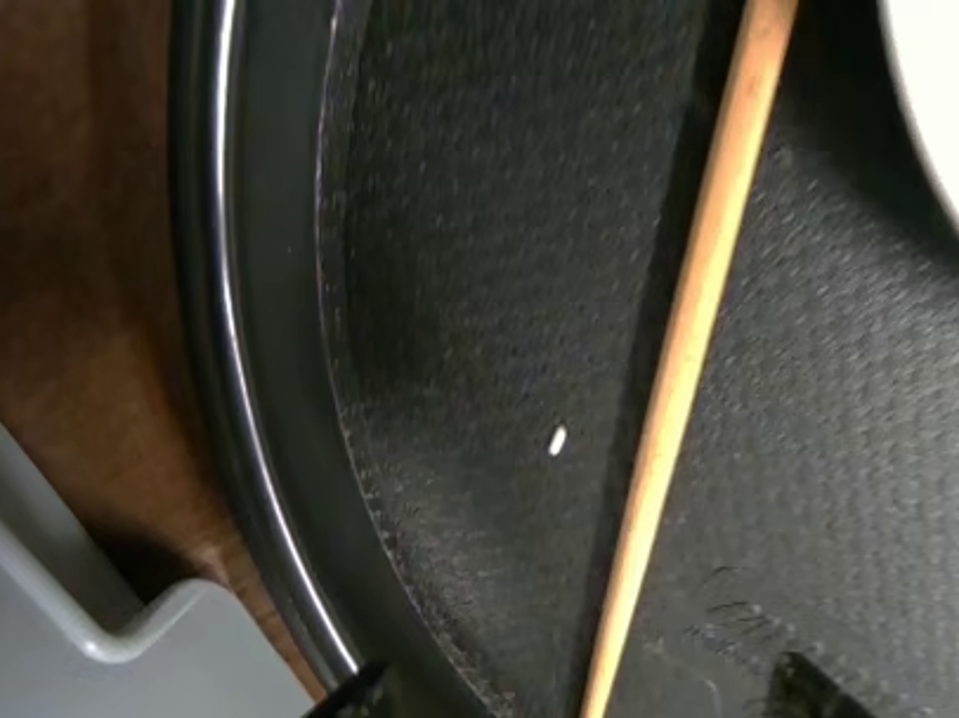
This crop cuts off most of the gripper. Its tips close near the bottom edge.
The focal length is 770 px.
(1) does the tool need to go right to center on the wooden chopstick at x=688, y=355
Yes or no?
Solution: Yes.
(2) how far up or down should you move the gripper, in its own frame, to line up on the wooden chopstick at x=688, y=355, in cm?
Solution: Up by 2.0 cm.
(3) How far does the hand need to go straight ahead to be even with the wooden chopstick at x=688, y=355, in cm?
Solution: 6.6 cm.
